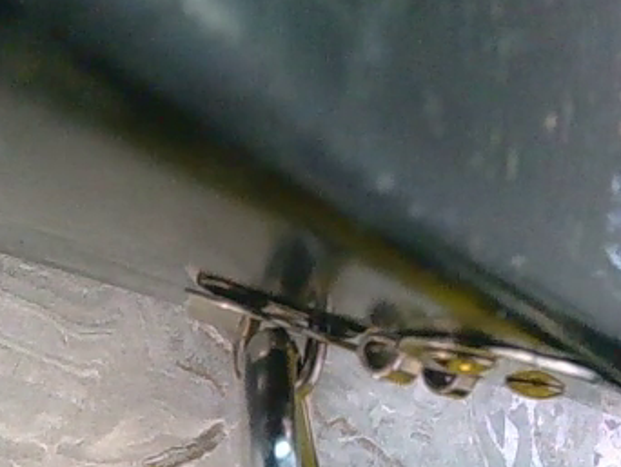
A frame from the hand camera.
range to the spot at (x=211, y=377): 156 millimeters
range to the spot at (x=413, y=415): 245 millimeters
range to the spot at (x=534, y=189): 63 millimeters
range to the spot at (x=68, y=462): 125 millimeters
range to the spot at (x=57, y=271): 121 millimeters
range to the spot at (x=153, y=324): 140 millimeters
